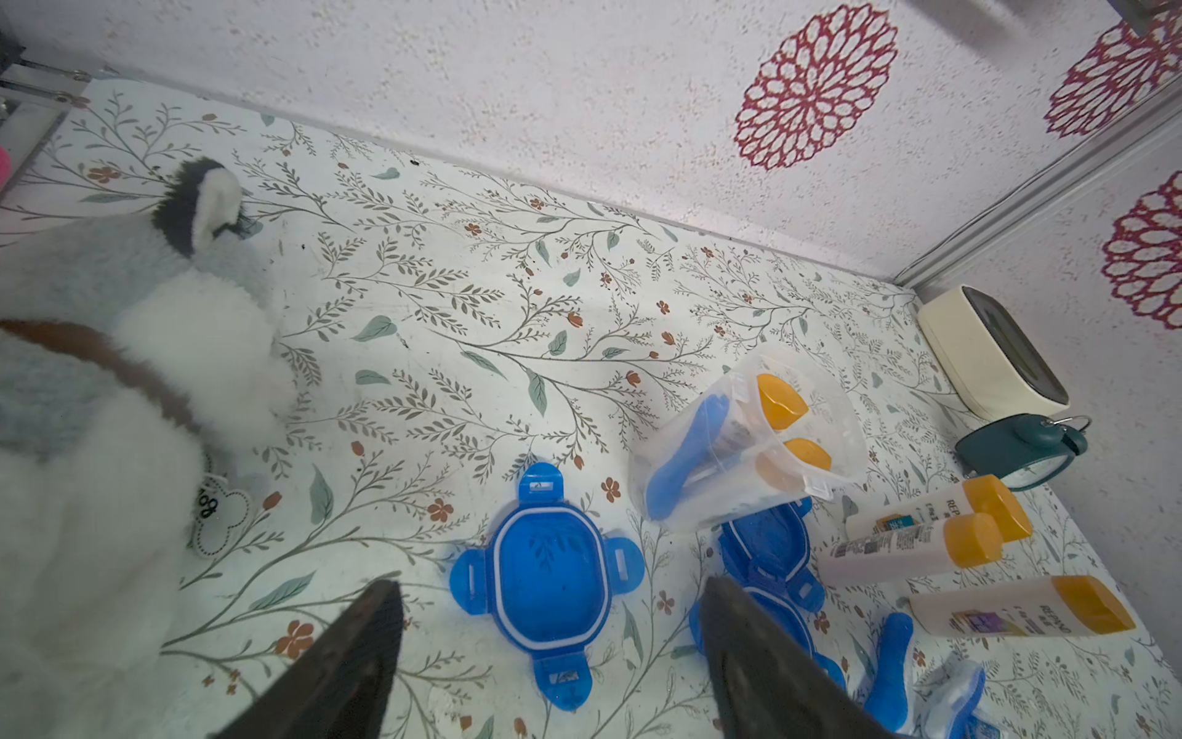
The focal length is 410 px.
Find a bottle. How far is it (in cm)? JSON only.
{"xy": [1048, 606], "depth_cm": 30.2}
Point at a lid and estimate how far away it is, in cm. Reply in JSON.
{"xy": [991, 499], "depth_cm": 30.3}
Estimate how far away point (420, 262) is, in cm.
34.6
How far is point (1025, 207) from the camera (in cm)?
63.9
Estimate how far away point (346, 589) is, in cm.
22.0
